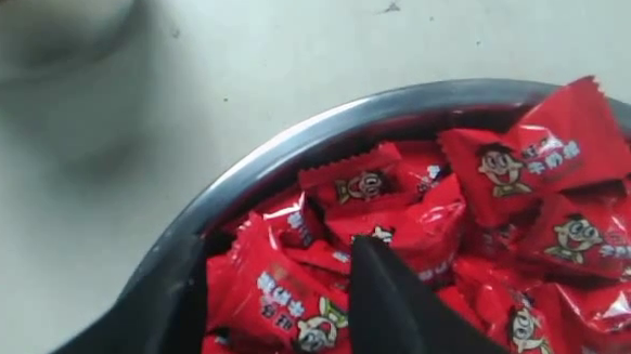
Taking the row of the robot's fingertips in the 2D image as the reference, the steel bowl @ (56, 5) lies above it.
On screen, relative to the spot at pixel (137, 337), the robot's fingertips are higher.
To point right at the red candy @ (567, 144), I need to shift 7.6 centimetres right and 1.9 centimetres up.
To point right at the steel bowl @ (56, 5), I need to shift 5.5 centimetres left and 5.5 centimetres up.
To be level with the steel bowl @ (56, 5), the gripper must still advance 3.4 centimetres.
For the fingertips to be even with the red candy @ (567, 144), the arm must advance 3.0 centimetres.
